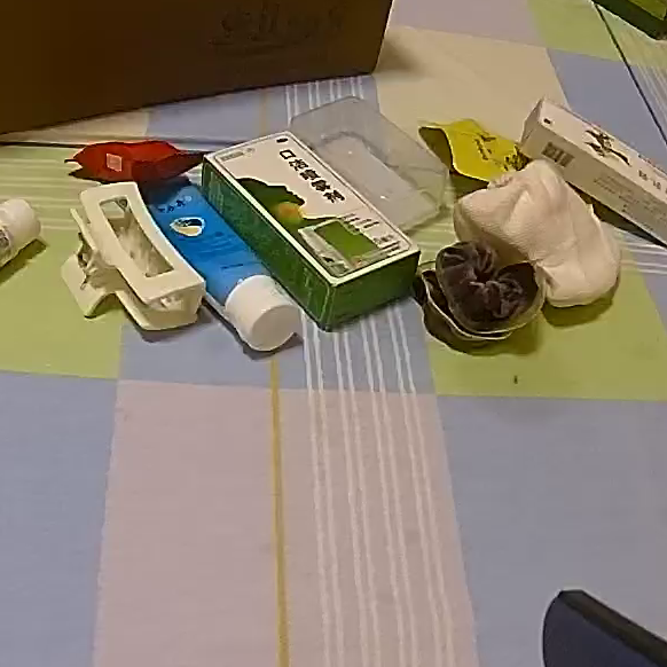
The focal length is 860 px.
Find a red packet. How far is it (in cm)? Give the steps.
Location: (133, 163)
Edges: (72, 162), (198, 162)
Apparent span = 198 − 72 = 126 px
Physical span ≈ 7.3 cm
Distance from the camera = focal length × physical span / apparent span = 860 × 7.3 / 126 = 49.8 cm
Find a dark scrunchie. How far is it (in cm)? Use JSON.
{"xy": [484, 295], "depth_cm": 41.8}
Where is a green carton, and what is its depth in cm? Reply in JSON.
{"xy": [306, 226], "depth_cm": 43.7}
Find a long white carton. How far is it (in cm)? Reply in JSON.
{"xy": [616, 174], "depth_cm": 48.2}
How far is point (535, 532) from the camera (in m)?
0.38
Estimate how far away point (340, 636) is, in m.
0.34
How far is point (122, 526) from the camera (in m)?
0.36
